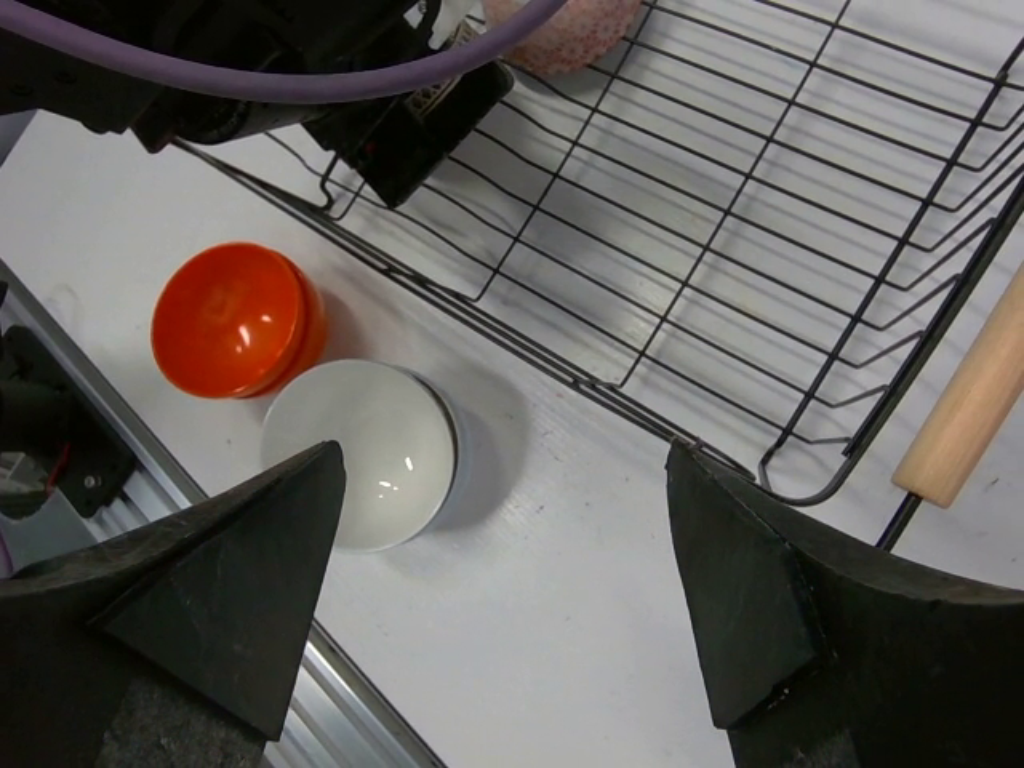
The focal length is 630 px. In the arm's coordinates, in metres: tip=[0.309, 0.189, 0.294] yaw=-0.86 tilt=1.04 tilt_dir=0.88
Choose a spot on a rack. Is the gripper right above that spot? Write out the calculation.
Rack: at (730, 228)
Where the gripper would land: (643, 462)
Offset right in the image ≈ 0.062 m
Offset up in the image ≈ 0.153 m
Image right, in the arm's axes = (cos(yaw), sin(yaw)) = (cos(-0.86), sin(-0.86)) = (0.652, -0.758)
Image up, in the arm's axes = (-sin(yaw), cos(yaw)) = (0.758, 0.652)
Move = offset right · image right + offset up · image up = 0.062 · (0.652, -0.758) + 0.153 · (0.758, 0.652) = (0.156, 0.053) m
Goal = tip + move = (0.309, 0.189) + (0.156, 0.053) = (0.465, 0.242) m
Length of the move = √(0.156² + 0.053²) = 0.165 m
Lined up (within 0.02 m)? 0.165 ≥ 0.02, so no
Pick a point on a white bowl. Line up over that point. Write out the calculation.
White bowl: at (389, 423)
Where the gripper would land: (643, 462)
Offset right in the image ≈ -0.169 m
Offset up in the image ≈ 0.027 m
Image right, in the arm's axes = (cos(yaw), sin(yaw)) = (cos(-0.86), sin(-0.86)) = (0.652, -0.758)
Image up, in the arm's axes = (-sin(yaw), cos(yaw)) = (0.758, 0.652)
Move = offset right · image right + offset up · image up = -0.169 · (0.652, -0.758) + 0.027 · (0.758, 0.652) = (-0.090, 0.146) m
Goal = tip + move = (0.309, 0.189) + (-0.090, 0.146) = (0.219, 0.335) m
Length of the move = √((-0.090)² + 0.146²) = 0.172 m
Lined up to begin with (within 0.02 m)? 0.172 ≥ 0.02, so no
